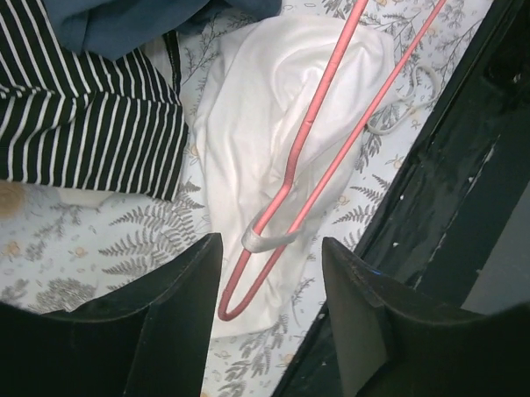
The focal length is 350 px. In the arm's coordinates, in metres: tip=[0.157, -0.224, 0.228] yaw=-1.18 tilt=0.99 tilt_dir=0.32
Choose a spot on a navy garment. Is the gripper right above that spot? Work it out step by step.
Navy garment: at (106, 22)
Spot straight below the gripper: (269, 242)
Error right in the picture ≈ -0.118 m
Error up in the picture ≈ 0.167 m
Picture right, in the arm's axes = (cos(yaw), sin(yaw)) = (cos(-1.18), sin(-1.18)) = (0.381, -0.925)
Picture up, in the arm's axes = (-sin(yaw), cos(yaw)) = (0.925, 0.381)
Move = error right * picture right + error up * picture up = -0.118 * (0.381, -0.925) + 0.167 * (0.925, 0.381) = (0.110, 0.173) m
New position = tip + move = (0.157, -0.224) + (0.110, 0.173) = (0.267, -0.051) m
Distance to move = sqrt(0.110^2 + 0.173^2) = 0.205 m
Lined up (within 0.02 m)? 0.205 >= 0.02, so no
